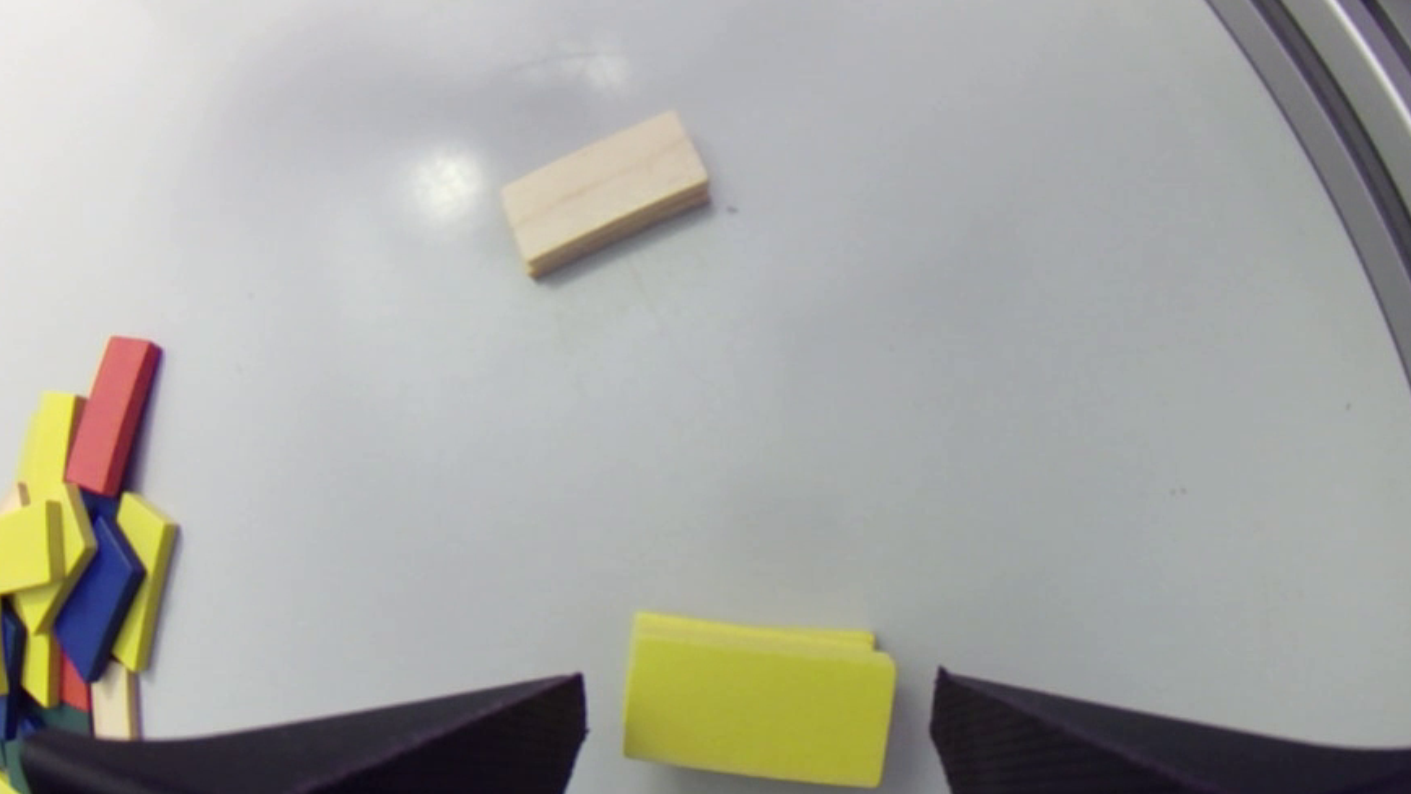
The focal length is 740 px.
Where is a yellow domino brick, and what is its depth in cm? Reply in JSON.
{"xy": [759, 702], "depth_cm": 11.9}
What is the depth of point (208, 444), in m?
0.144
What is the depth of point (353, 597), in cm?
14.0
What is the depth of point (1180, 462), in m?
0.135
